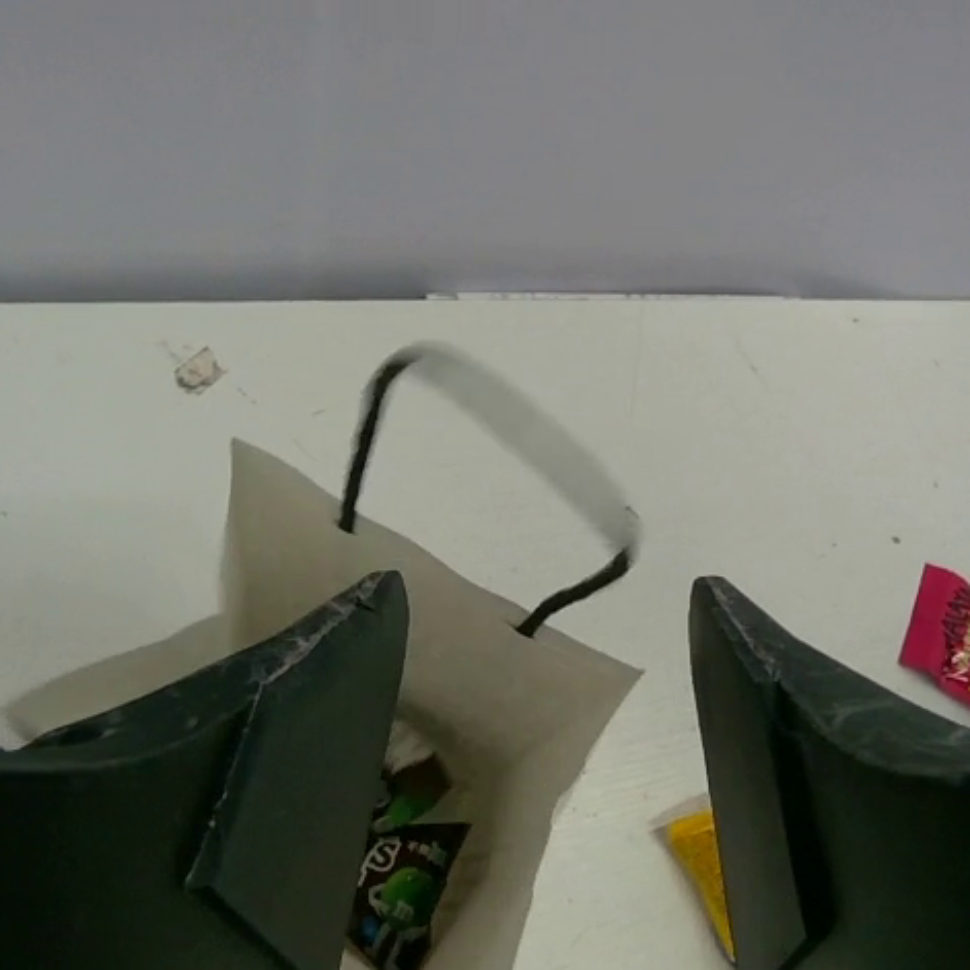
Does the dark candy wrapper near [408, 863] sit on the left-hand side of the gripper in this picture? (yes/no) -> yes
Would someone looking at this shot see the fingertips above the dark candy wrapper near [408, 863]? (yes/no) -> Yes.
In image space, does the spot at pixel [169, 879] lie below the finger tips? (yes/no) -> Yes.
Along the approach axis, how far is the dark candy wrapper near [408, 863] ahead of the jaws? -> I'd say 2.0 cm.
